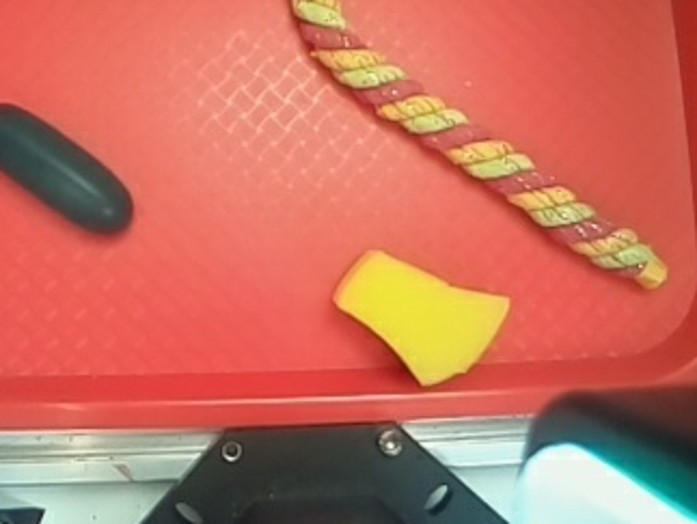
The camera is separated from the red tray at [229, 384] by 27.8cm.
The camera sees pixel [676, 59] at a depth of 31.0cm.
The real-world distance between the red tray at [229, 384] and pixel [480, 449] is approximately 10.3cm.
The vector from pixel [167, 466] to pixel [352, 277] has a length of 10.7cm.
